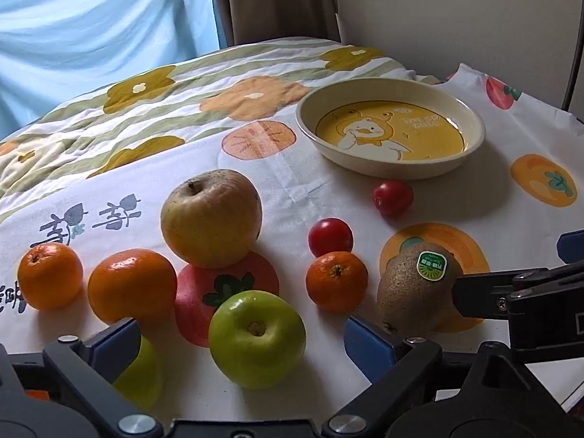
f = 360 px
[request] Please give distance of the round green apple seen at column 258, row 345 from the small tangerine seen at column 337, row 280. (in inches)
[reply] About 3 in.
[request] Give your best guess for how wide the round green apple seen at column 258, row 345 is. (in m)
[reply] About 0.05 m.
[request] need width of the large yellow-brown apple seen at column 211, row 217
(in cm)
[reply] About 7 cm.
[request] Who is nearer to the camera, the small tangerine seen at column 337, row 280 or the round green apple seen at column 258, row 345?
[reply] The round green apple.
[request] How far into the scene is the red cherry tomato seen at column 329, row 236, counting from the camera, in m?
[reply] About 0.24 m.
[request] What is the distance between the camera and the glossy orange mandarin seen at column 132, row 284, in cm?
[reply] About 21 cm.
